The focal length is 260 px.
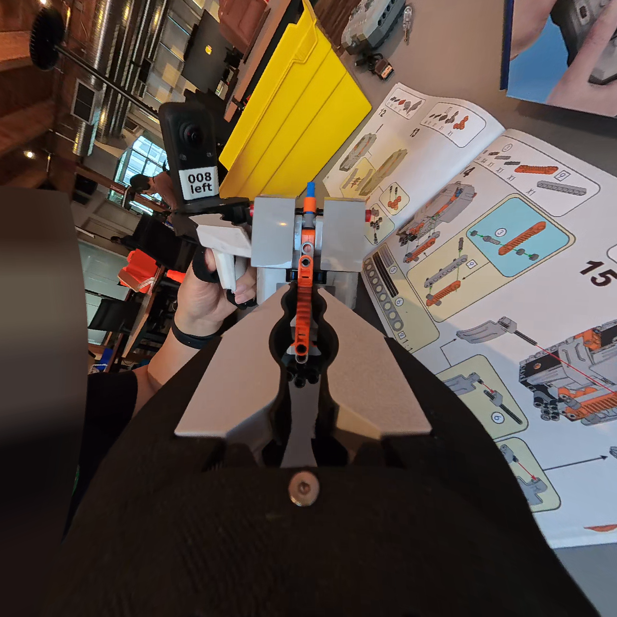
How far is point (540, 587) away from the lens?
40 millimetres

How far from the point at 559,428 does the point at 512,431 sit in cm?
1.6

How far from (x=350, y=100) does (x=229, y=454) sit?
37.0cm

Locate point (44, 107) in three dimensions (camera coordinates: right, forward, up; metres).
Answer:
(-5.066, 4.962, 3.847)

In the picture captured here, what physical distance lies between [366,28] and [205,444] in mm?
486

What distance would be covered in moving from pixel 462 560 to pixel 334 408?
0.119ft

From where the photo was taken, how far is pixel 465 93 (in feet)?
0.662

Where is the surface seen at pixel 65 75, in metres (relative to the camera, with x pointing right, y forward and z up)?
(-4.447, 4.729, 4.265)

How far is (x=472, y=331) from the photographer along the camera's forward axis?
0.447 feet

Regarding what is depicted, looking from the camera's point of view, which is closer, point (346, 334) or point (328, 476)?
point (328, 476)

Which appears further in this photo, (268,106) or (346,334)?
(268,106)

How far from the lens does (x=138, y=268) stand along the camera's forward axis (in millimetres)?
2852

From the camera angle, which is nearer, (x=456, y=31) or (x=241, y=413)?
(x=241, y=413)

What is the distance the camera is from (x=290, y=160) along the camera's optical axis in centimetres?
34.5

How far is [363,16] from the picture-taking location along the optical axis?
13.36 inches

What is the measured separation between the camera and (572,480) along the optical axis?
3.70 inches

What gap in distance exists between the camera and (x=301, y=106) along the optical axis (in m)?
0.296

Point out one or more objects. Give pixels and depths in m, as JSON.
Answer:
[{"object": "yellow bin", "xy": [293, 117], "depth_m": 0.304}, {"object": "orange toothed beam", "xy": [303, 310], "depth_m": 0.139}, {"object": "model", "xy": [273, 233], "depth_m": 0.146}]
